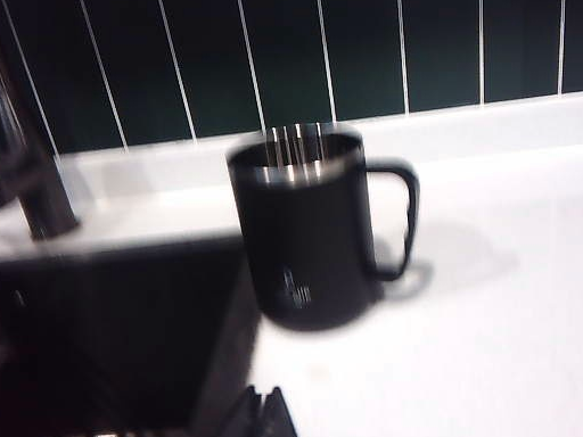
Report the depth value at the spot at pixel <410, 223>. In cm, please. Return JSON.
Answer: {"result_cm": 30.9}
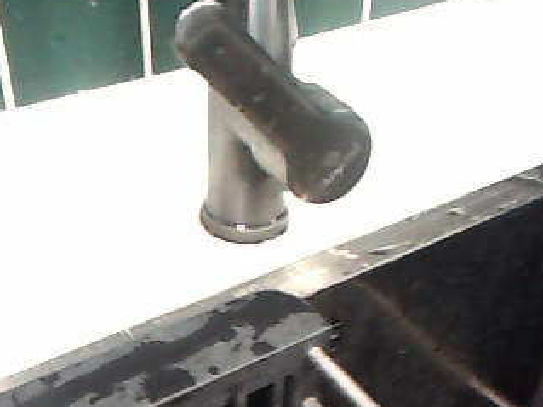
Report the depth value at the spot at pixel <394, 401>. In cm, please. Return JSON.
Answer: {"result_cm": 43.5}
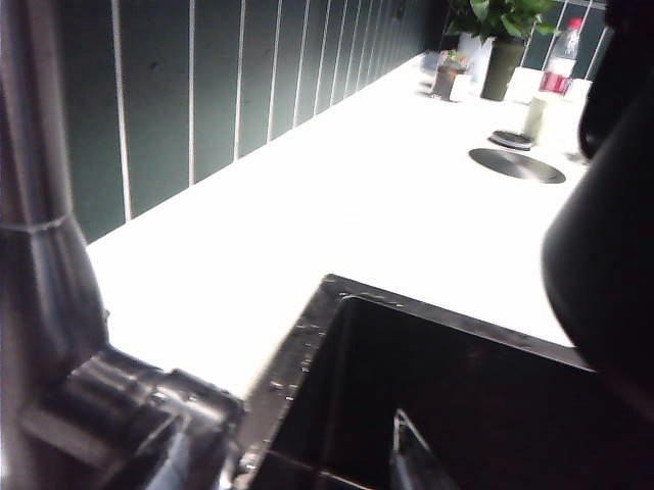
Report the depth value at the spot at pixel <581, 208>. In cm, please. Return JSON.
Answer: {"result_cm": 11.2}
